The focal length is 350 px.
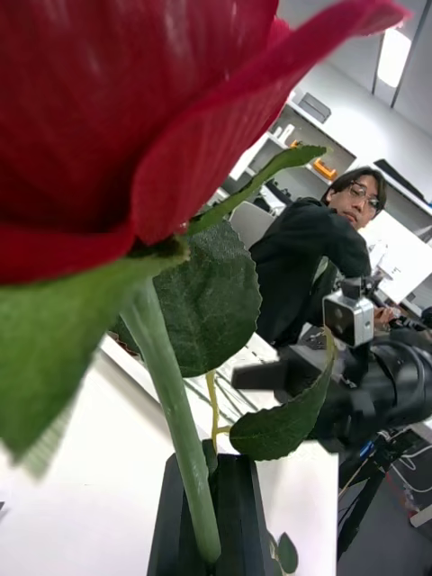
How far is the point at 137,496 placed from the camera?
45.0 cm

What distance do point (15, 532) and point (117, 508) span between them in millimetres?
114

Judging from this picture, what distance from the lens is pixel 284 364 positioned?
0.357m

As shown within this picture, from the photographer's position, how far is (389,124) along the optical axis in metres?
4.698

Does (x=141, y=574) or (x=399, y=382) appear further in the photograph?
(x=141, y=574)

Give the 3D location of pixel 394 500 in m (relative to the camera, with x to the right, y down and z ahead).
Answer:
(1.195, 1.411, 2.311)

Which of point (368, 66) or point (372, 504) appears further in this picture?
point (368, 66)

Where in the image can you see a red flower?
[116,116]

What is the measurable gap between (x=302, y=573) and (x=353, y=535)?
953mm

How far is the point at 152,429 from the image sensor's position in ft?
1.801

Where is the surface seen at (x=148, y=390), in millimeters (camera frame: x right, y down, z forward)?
(-108, 167, 578)

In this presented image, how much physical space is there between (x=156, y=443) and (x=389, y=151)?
531.3cm

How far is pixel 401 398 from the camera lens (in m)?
0.328

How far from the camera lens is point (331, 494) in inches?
27.47

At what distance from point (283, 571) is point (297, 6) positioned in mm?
5334

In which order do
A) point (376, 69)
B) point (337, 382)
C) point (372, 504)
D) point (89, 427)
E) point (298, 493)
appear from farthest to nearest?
point (376, 69)
point (372, 504)
point (298, 493)
point (89, 427)
point (337, 382)

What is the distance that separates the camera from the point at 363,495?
1187mm

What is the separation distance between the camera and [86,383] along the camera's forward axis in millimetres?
538
